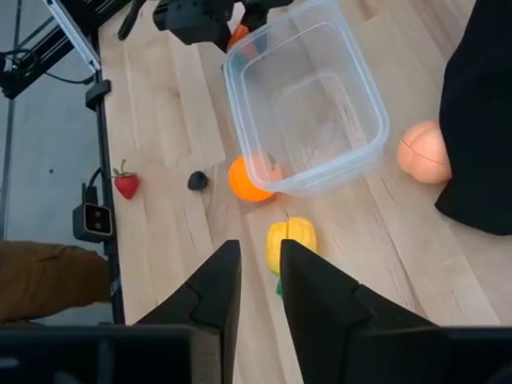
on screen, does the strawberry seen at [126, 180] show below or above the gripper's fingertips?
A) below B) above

B) above

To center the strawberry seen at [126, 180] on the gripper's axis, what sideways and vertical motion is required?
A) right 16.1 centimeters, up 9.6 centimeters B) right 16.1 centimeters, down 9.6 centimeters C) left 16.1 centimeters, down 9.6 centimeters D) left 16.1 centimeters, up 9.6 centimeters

C) left 16.1 centimeters, down 9.6 centimeters

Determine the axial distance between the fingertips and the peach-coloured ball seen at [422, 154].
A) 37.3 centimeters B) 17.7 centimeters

B) 17.7 centimeters

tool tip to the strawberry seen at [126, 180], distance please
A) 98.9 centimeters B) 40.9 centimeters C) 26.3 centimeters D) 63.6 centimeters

B) 40.9 centimeters

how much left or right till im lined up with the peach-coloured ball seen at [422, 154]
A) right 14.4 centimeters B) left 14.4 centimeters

A) right 14.4 centimeters

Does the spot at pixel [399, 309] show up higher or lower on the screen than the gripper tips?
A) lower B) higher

A) lower

